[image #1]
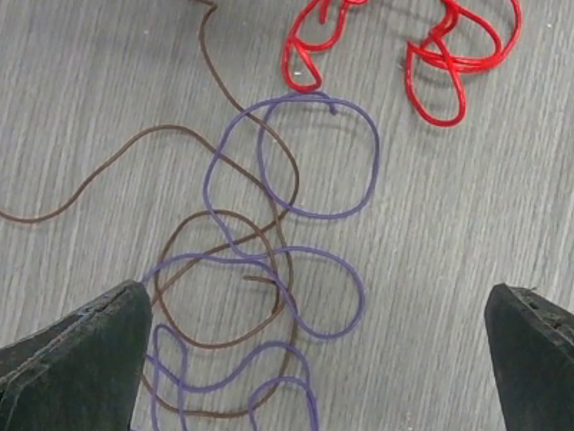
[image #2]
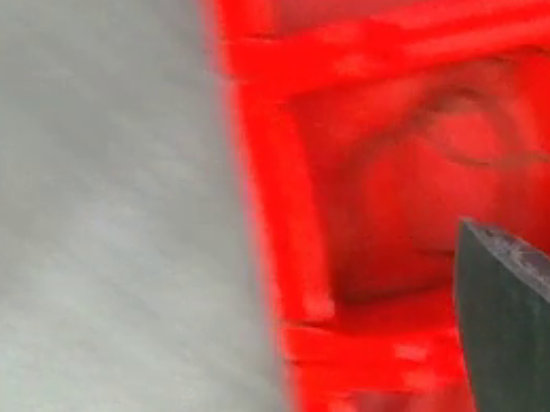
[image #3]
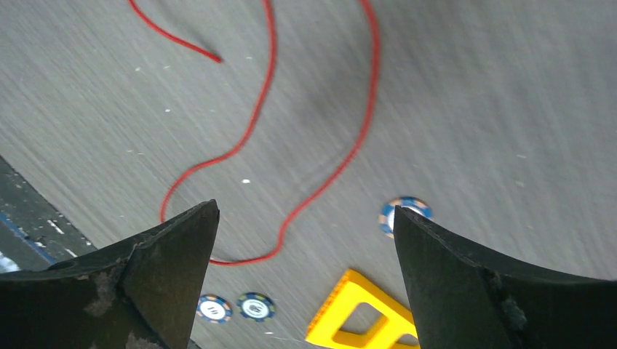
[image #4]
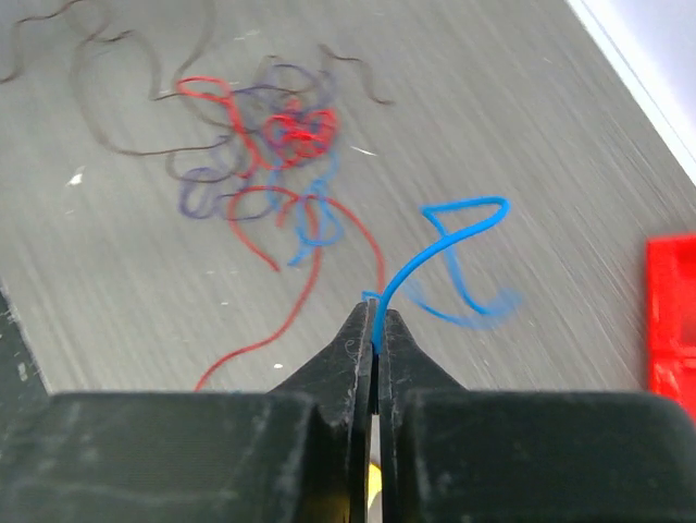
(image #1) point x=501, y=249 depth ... 0.289 meters
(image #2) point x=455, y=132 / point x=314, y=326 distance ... 0.117 meters
